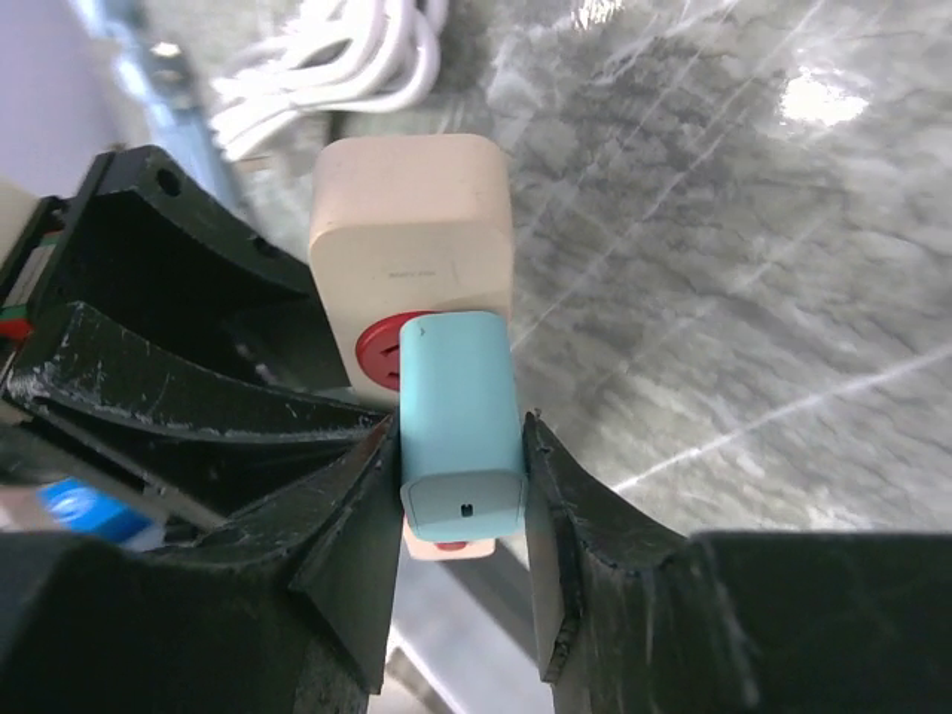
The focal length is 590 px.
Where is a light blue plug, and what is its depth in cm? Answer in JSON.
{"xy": [464, 490], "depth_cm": 13.0}
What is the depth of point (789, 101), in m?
0.14
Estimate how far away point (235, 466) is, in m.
0.17
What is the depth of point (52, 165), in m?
0.63
